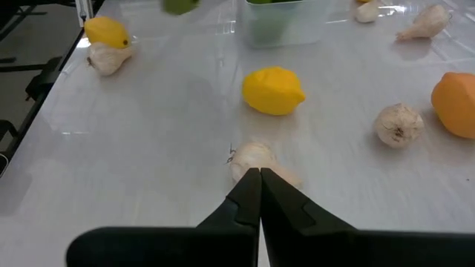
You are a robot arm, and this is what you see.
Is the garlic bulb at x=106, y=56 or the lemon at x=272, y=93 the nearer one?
lemon
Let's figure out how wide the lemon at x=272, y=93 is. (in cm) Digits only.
6.0
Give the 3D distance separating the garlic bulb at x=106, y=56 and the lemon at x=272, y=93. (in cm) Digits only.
22.0
